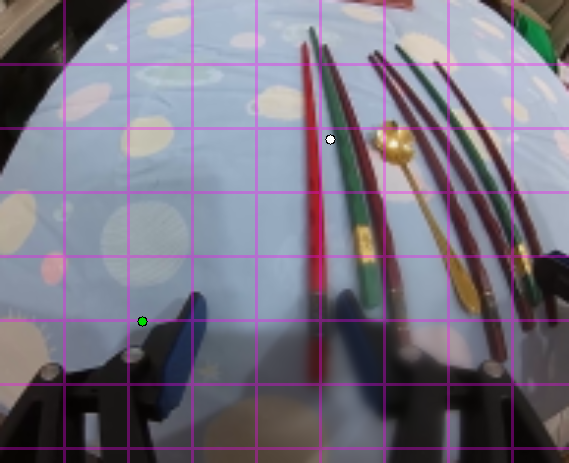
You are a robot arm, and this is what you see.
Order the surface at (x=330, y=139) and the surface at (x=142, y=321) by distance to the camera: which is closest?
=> surface at (x=142, y=321)
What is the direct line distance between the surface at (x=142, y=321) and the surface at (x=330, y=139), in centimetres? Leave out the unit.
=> 14.0
